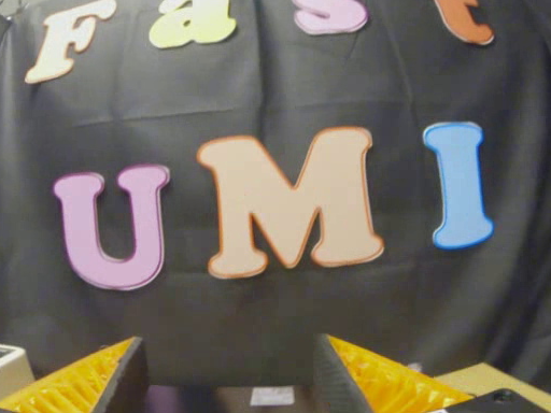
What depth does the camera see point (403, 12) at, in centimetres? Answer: 73.9
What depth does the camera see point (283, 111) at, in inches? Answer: 27.9
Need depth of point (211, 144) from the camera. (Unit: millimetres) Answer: 703
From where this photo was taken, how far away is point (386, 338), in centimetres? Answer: 67.2
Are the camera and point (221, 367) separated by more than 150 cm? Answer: No
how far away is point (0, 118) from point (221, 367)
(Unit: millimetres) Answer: 965
